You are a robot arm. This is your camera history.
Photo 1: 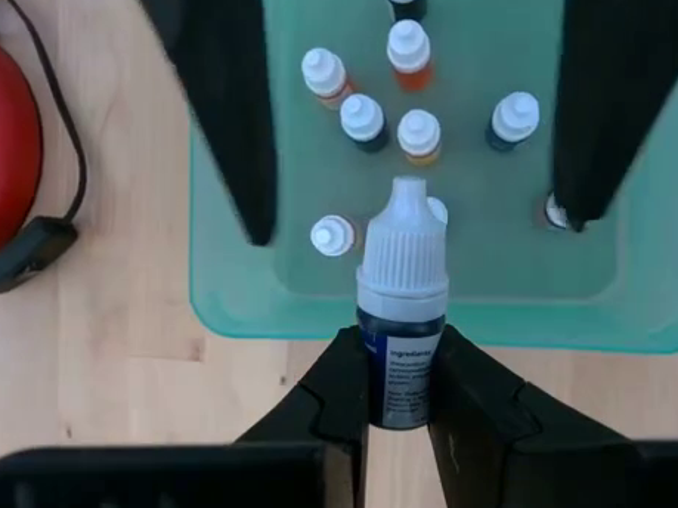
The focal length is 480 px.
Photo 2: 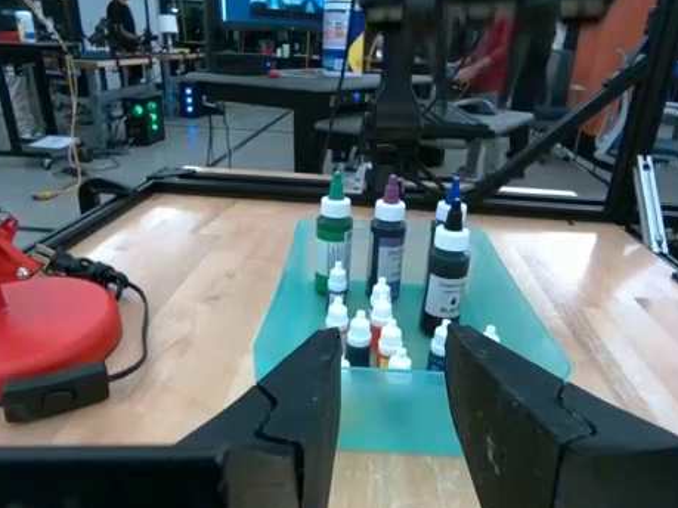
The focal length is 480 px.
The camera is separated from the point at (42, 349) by 0.342 m.
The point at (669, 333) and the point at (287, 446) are 0.499 m apart.
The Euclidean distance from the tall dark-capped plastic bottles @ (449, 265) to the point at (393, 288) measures 0.108 m.
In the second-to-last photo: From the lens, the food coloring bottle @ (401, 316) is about 0.094 m away.
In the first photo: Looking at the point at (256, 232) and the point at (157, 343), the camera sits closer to the point at (256, 232).
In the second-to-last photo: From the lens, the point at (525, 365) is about 0.228 m away.
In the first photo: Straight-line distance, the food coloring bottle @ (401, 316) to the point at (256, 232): 0.034 m.
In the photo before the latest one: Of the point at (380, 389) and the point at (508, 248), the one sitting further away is the point at (508, 248).
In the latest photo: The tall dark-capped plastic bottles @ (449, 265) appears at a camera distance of 0.369 m.
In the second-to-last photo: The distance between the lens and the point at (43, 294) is 0.284 m.
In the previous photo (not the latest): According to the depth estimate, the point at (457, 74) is 0.232 m from the camera.
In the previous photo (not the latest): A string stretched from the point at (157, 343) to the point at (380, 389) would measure 0.208 m.
